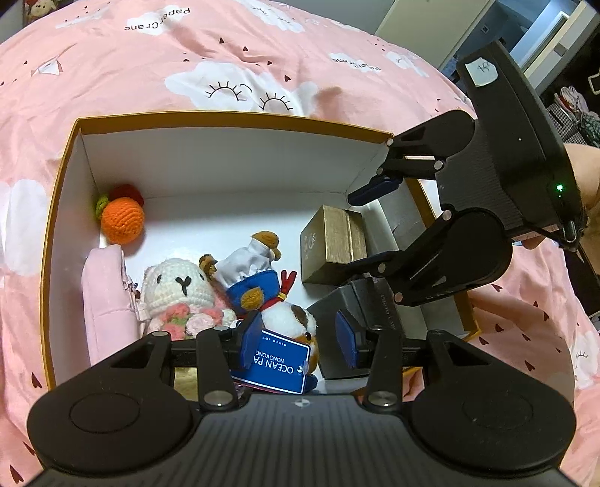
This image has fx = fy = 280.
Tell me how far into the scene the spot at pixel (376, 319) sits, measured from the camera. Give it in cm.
21.2 cm

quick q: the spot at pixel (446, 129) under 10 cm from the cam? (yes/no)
no

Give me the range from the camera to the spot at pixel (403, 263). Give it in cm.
18.4 cm

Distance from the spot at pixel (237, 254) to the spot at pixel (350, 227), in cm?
11.0 cm

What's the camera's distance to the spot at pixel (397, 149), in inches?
8.5 in

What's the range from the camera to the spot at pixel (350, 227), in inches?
10.4 in

